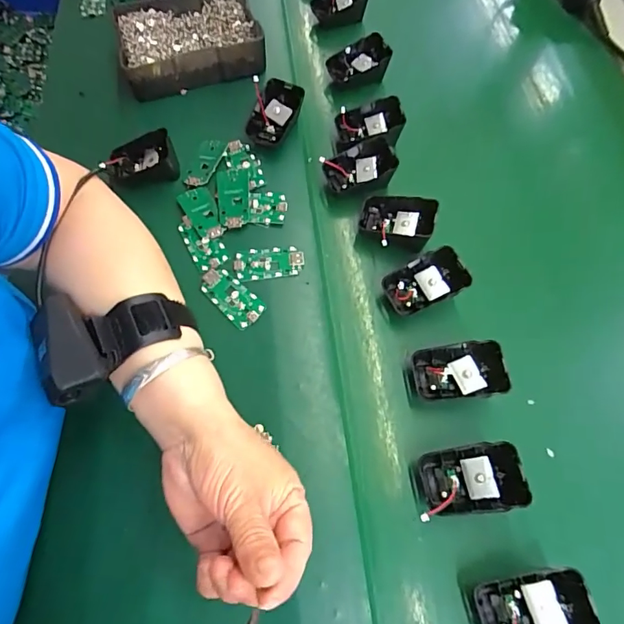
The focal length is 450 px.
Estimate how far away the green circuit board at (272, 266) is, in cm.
42.4
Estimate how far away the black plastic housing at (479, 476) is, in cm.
33.0
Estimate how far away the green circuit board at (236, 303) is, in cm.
41.2
